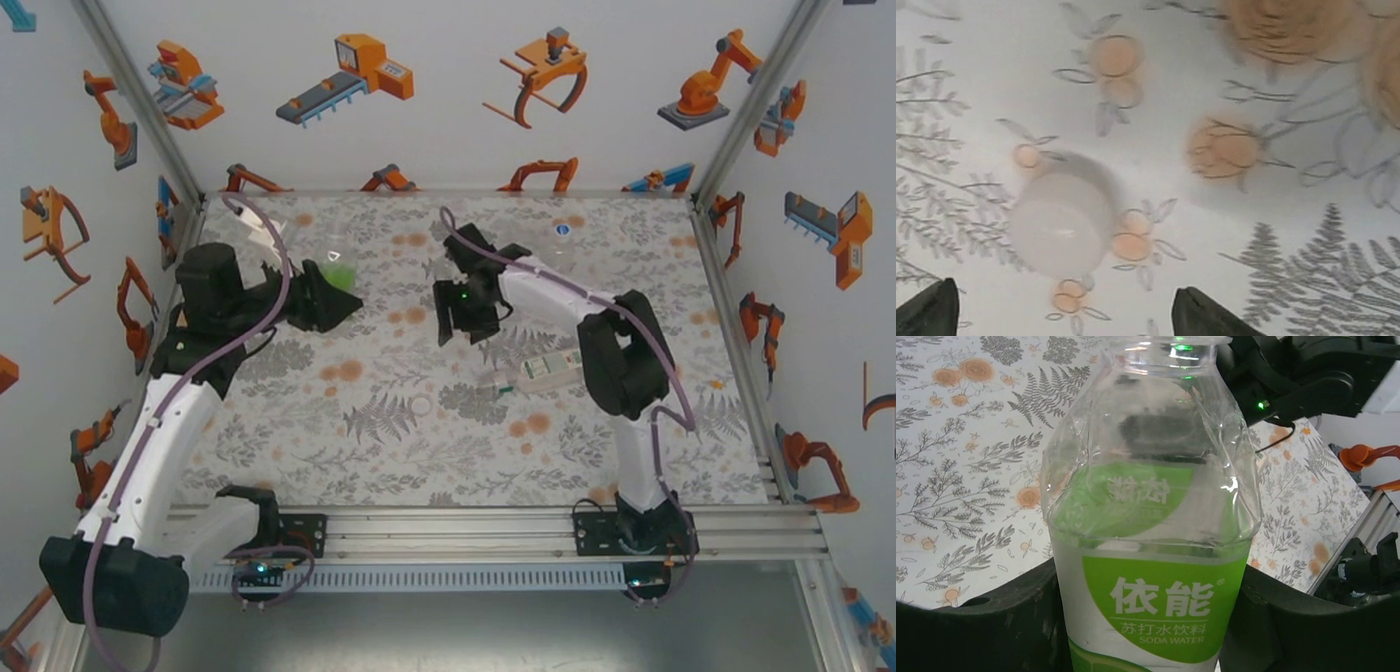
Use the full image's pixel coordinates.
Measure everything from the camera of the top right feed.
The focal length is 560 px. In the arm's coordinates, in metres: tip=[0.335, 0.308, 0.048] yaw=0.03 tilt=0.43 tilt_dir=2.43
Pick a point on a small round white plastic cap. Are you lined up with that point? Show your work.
Small round white plastic cap: pixel (1061, 222)
Spot straight below the gripper: (1098, 230)
Gap right in the picture ~ -0.013 m
Gap up in the picture ~ -0.001 m
Picture right, in the arm's axes = (cos(yaw), sin(yaw)) = (cos(0.03), sin(0.03)) = (1.000, 0.030)
Picture up, in the arm's axes = (-sin(yaw), cos(yaw)) = (-0.030, 1.000)
Move = gap right * picture right + gap up * picture up = -0.013 * (1.000, 0.030) + (-0.001) * (-0.030, 1.000) = (-0.013, -0.001) m
Goal = tip + move = (0.335, 0.308) + (-0.013, -0.001) = (0.322, 0.307) m
Length of the move = sqrt((-0.013)**2 + (-0.001)**2) = 0.013 m
Lined up (within 0.02 m)? 0.013 < 0.02, so yes
